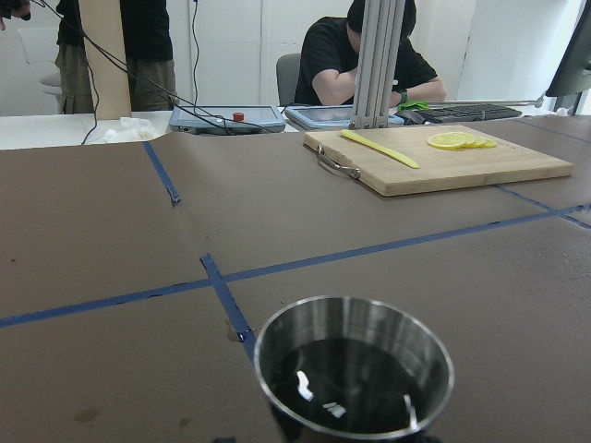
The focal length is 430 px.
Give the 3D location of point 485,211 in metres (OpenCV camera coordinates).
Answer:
(0.215, -0.014, 0.489)

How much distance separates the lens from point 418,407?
0.21 meters

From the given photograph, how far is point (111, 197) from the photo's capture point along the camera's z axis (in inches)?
18.42

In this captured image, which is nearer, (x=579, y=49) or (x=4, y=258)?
(x=4, y=258)

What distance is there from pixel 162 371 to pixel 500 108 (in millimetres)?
1652

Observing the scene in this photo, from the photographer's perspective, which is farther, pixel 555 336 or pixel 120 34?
pixel 120 34

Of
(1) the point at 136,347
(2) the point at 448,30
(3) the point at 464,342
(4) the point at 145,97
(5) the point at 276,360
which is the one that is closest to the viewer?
(5) the point at 276,360

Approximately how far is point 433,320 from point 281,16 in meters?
2.59

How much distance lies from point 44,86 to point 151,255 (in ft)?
6.11

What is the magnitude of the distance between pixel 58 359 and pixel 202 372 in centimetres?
8.6

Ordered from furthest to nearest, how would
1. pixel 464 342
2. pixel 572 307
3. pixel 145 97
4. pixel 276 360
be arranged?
pixel 145 97, pixel 572 307, pixel 464 342, pixel 276 360

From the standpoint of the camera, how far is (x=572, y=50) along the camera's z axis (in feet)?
3.44

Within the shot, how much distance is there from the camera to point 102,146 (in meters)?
0.63

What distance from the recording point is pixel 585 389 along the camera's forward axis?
256mm

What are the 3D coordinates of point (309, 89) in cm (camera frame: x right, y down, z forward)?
(5.2, -50.7, 162.5)

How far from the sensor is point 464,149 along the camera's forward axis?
649 mm

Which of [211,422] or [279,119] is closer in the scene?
[211,422]

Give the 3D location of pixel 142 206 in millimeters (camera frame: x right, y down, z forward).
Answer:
(-161, -19, 451)

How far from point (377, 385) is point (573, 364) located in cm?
14.5

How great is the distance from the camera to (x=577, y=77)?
1169mm

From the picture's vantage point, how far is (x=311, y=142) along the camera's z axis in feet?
2.17

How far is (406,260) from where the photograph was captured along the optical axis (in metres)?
0.38

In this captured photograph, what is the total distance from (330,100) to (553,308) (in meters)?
1.25
